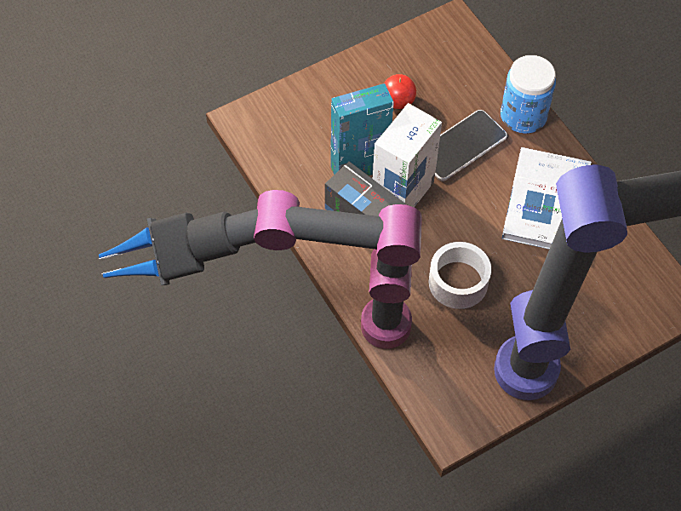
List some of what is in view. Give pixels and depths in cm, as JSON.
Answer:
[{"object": "box", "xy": [359, 126], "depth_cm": 209.3}]

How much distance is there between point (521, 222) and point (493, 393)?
301 millimetres

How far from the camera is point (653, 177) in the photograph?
5.483ft

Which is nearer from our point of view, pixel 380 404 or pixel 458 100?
pixel 458 100

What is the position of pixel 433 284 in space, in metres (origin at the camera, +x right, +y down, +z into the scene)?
(0.147, 0.045, 2.088)

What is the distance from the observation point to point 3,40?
318.4 centimetres

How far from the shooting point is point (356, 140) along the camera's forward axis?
6.963ft

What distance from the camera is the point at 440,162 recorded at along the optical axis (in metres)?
2.234

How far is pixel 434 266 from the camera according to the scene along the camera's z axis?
2.086 meters

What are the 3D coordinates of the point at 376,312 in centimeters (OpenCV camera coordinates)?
(5.5, 8.7, 201.2)

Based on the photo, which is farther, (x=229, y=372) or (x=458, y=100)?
(x=229, y=372)

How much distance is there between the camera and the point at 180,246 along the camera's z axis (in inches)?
75.54

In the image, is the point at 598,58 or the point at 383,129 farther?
the point at 598,58

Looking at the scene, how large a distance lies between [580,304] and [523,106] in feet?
1.144

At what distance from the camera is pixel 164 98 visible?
10.185 ft

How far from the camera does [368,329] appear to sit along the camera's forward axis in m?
2.045

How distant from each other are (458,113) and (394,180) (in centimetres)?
26.2

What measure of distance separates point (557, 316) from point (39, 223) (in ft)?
4.828
